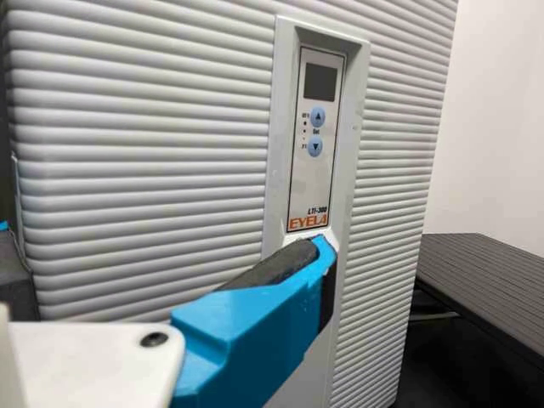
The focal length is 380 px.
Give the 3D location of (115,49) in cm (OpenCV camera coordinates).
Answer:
(-6.7, -6.6, 16.7)

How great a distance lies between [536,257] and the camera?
20.03 inches

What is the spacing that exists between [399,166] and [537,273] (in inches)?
11.35

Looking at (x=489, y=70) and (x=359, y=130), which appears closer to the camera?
(x=359, y=130)

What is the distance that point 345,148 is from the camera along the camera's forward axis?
0.257m

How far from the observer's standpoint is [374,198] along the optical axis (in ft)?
0.952

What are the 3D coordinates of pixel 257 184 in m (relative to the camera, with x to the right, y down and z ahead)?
(-0.007, -0.010, 0.222)

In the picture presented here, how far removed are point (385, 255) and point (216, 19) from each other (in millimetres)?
221

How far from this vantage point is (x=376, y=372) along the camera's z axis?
1.133ft

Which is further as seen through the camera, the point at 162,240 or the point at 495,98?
the point at 495,98

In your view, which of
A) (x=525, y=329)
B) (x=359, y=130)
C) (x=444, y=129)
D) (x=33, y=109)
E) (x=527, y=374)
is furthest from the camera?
(x=444, y=129)

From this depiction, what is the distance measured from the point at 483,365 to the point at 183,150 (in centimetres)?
48.9

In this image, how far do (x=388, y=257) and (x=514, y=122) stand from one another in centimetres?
56.0

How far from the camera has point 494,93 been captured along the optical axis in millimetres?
678

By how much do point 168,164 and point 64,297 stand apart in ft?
0.254

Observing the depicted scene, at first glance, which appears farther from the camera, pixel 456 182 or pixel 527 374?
pixel 456 182

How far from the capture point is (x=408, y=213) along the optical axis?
323 mm

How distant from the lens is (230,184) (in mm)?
212

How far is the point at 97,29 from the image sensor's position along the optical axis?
0.162 metres

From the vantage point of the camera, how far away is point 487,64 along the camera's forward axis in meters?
0.659

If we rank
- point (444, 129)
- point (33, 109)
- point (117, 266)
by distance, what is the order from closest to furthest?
point (33, 109) → point (117, 266) → point (444, 129)

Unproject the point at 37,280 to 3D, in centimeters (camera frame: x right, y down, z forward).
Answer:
(-10.3, 3.5, 17.1)

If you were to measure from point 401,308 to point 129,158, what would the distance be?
10.89 inches
